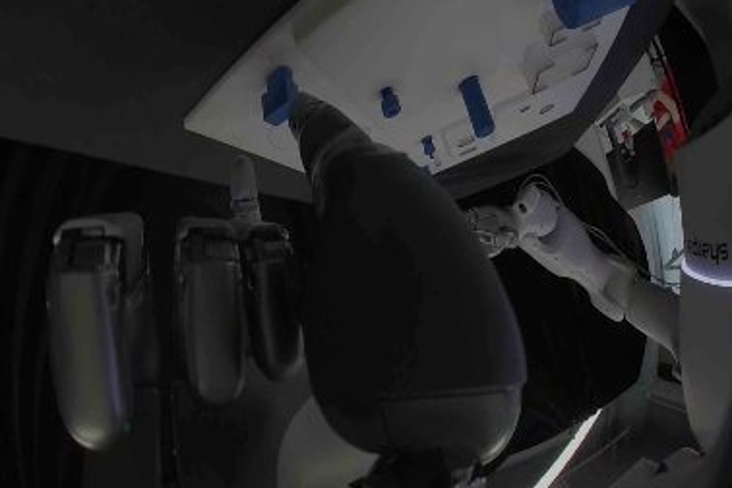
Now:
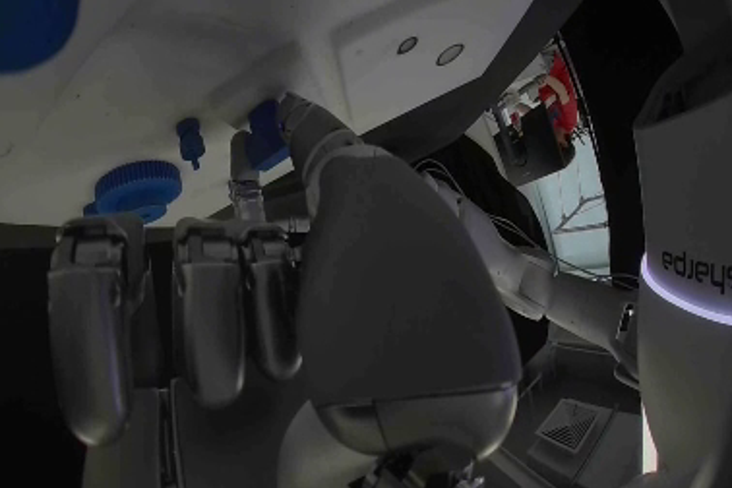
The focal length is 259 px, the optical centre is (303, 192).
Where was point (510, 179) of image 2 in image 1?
[621, 201]
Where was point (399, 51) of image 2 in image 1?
[520, 112]
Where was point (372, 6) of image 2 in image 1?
[510, 97]
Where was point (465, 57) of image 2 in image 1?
[556, 108]
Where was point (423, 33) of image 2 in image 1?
[531, 104]
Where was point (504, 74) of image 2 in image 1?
[591, 109]
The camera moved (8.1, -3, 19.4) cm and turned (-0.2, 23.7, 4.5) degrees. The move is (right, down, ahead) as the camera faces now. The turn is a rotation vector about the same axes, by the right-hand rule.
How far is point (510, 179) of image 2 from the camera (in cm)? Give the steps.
Match in image 1: (621, 201)
Lens distortion: too large to triangulate
Depth by eye ≈ 138.1 cm
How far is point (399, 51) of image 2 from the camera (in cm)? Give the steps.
Match in image 1: (520, 112)
Lens distortion: too large to triangulate
Depth by eye ≈ 13.6 cm
